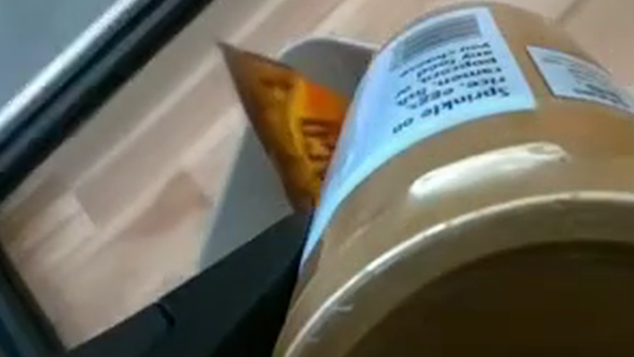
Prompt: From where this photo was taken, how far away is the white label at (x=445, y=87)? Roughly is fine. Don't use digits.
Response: nine centimetres

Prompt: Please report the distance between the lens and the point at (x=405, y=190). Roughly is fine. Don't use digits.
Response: seven centimetres

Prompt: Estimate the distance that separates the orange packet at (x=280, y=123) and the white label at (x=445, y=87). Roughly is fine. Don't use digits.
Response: fifteen centimetres

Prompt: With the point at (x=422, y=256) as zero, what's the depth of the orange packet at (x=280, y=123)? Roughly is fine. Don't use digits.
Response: eighteen centimetres

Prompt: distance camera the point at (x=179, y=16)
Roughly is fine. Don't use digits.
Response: thirty-eight centimetres

